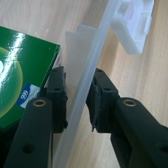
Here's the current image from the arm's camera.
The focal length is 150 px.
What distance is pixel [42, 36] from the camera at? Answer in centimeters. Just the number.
19.6
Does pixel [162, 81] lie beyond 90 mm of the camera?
yes
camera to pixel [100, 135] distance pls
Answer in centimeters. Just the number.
16.2
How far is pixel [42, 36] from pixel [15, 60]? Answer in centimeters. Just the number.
11.1
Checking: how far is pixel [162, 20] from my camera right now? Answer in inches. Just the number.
8.7
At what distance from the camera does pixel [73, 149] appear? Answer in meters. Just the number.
0.154
